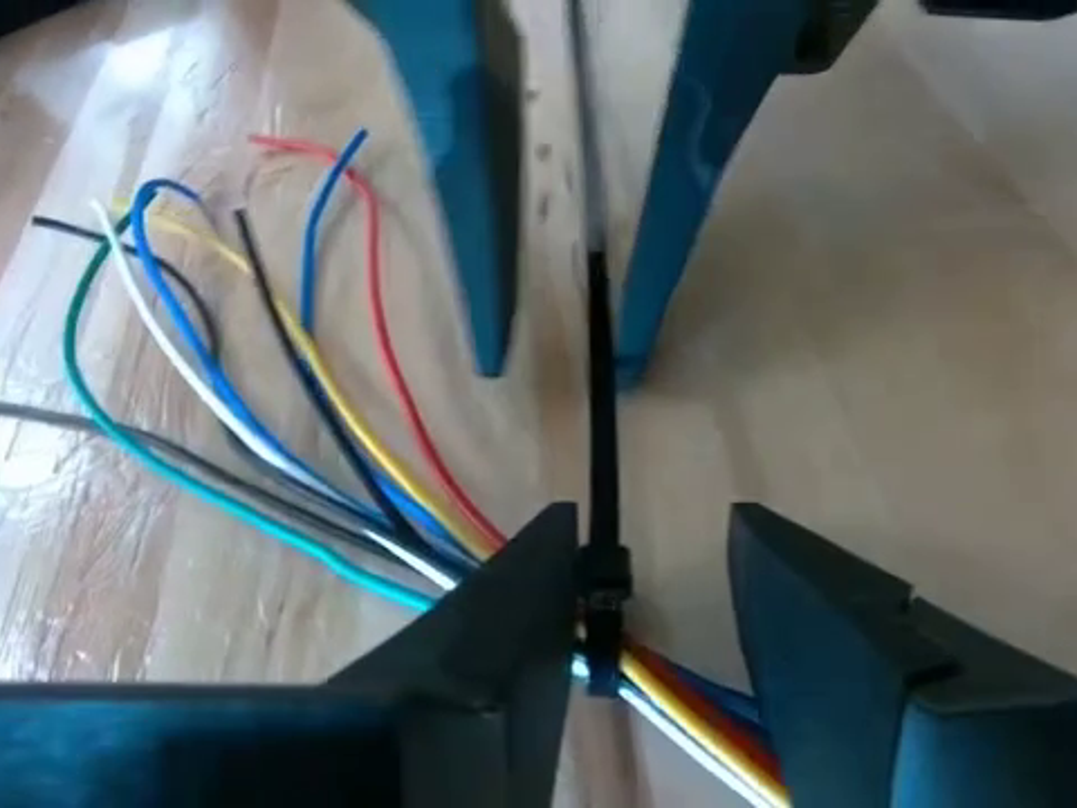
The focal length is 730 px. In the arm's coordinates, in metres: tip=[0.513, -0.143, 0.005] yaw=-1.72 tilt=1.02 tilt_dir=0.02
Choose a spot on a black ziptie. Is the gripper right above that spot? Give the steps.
Black ziptie: pixel (595, 384)
Going straight down, the gripper lands at: (663, 562)
Gap right in the image ~ -0.009 m
Gap up in the image ~ 0.036 m
Image right, in the arm's axes = (cos(yaw), sin(yaw)) = (cos(-1.72), sin(-1.72)) = (-0.149, -0.989)
Image up, in the arm's axes = (-sin(yaw), cos(yaw)) = (0.989, -0.149)
Move = gap right * image right + gap up * image up = -0.009 * (-0.149, -0.989) + 0.036 * (0.989, -0.149) = (0.037, 0.004) m
Goal = tip + move = (0.513, -0.143) + (0.037, 0.004) = (0.550, -0.139) m
Length of the move = sqrt(0.037**2 + 0.004**2) = 0.037 m
Lined up (within 0.02 m)? 0.037 >= 0.02, so no
